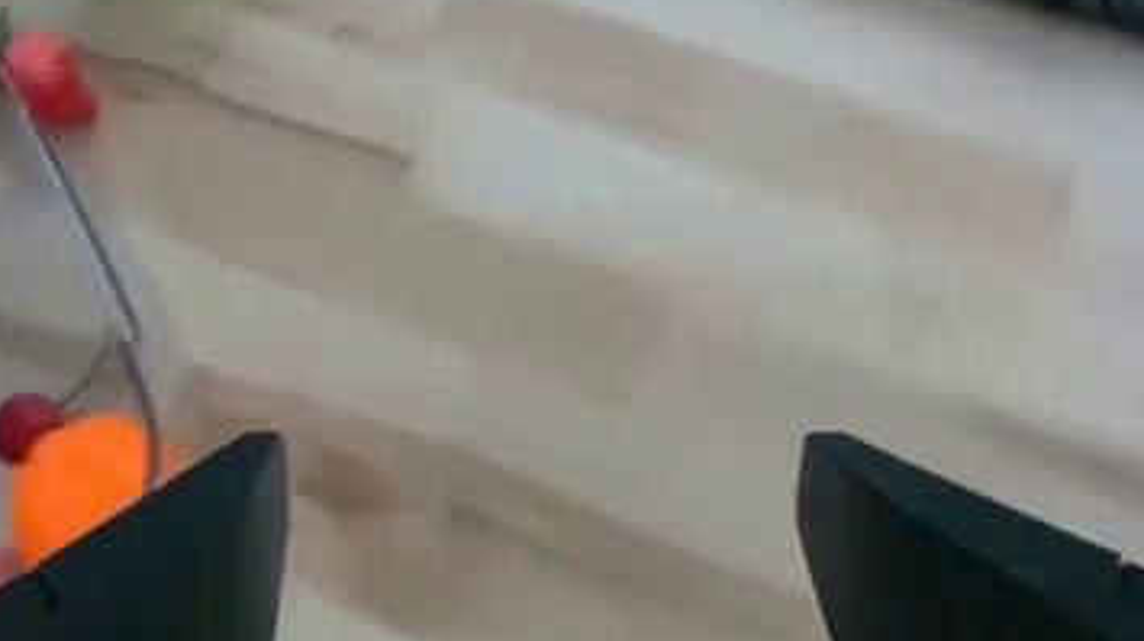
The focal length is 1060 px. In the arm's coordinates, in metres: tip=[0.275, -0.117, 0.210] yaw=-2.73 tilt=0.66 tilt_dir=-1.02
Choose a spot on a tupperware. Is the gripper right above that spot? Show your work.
Tupperware: at (75, 207)
Spot straight below the gripper: (588, 571)
Offset right in the image ≈ -0.174 m
Offset up in the image ≈ 0.123 m
Image right, in the arm's axes = (cos(yaw), sin(yaw)) = (cos(-2.73), sin(-2.73)) = (-0.916, -0.400)
Image up, in the arm's axes = (-sin(yaw), cos(yaw)) = (0.400, -0.916)
Move = offset right × image right + offset up × image up = -0.174 × (-0.916, -0.400) + 0.123 × (0.400, -0.916) = (0.209, -0.043) m
Goal = tip + move = (0.275, -0.117) + (0.209, -0.043) = (0.484, -0.160) m
Length of the move = √(0.209² + (-0.043)²) = 0.213 m
Lined up (within 0.02 m)? 0.213 ≥ 0.02, so no
